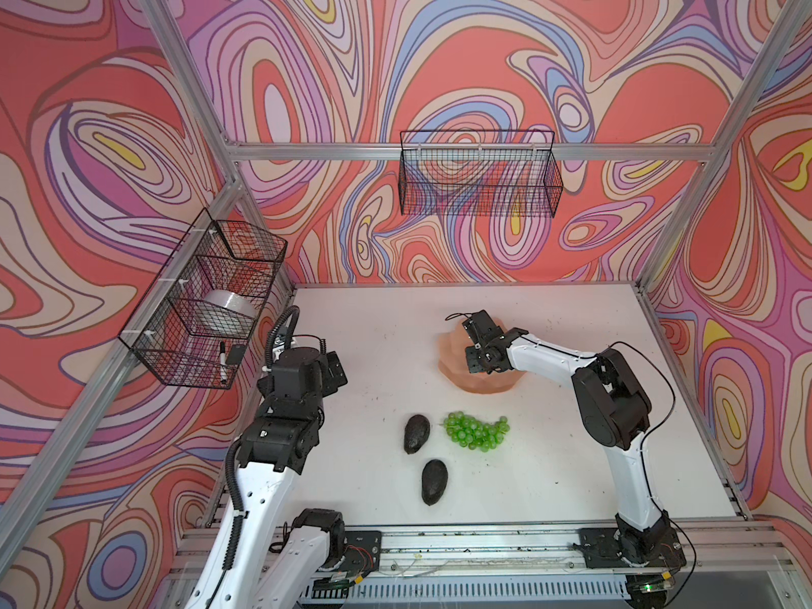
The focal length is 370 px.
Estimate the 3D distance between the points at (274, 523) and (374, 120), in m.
0.847
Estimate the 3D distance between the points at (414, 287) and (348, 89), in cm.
60.9
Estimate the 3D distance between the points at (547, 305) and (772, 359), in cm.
57.2
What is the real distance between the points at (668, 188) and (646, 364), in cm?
67.8
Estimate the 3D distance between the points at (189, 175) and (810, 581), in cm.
149.3
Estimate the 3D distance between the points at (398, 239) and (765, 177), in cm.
90.9
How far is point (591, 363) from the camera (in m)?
0.590
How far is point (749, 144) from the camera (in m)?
0.847
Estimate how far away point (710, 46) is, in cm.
78.4
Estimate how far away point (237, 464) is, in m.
0.467
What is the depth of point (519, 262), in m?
1.226
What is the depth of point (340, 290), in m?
1.260
